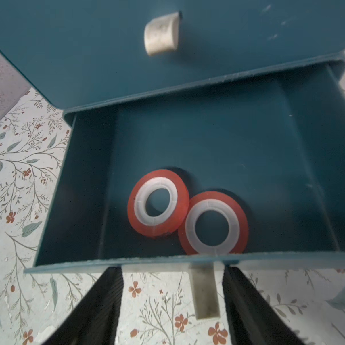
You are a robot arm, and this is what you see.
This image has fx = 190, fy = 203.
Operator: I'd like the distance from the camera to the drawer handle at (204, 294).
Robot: 0.107 m.
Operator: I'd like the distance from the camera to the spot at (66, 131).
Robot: 0.372 m.
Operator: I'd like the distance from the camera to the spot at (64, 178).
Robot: 0.148 m.
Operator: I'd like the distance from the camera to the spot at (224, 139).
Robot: 0.160 m.
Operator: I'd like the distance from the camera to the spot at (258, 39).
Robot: 0.097 m.
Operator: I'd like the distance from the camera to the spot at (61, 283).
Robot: 0.241 m.
